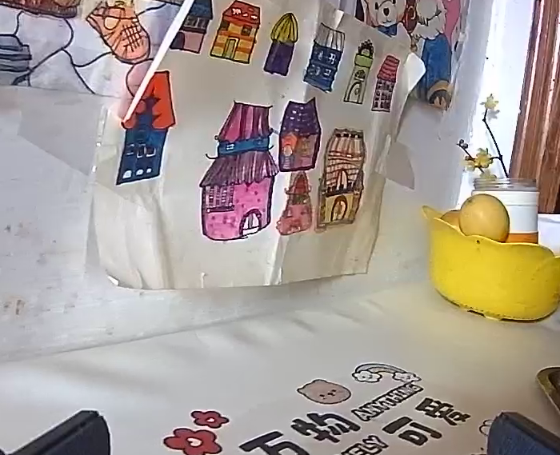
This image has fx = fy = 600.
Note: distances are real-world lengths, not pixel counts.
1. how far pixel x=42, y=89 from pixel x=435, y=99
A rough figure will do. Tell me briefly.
Around 510 mm.
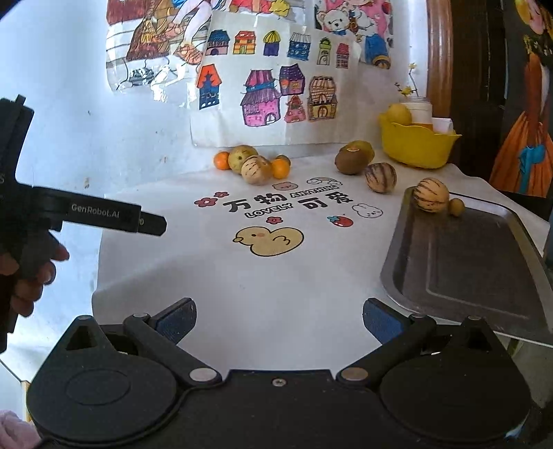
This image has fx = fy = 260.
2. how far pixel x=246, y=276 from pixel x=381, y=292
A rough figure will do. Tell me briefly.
Around 114 mm.
